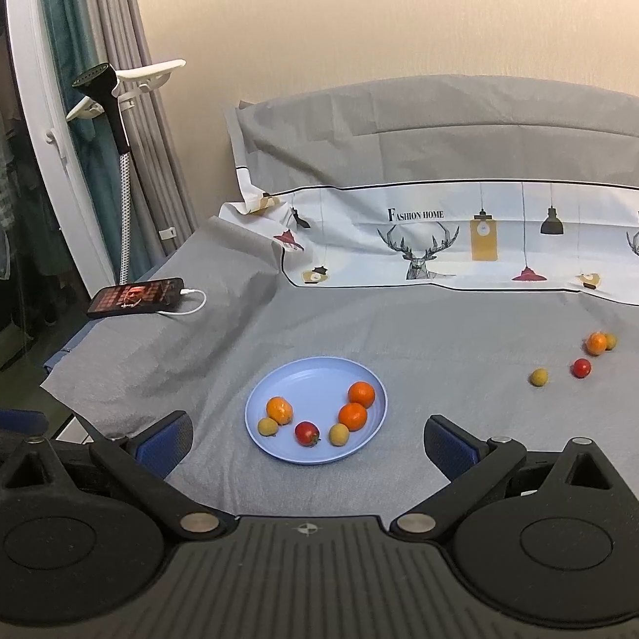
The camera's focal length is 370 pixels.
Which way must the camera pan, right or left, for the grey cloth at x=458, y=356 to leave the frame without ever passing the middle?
left

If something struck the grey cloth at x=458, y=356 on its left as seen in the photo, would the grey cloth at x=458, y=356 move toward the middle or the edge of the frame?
the edge

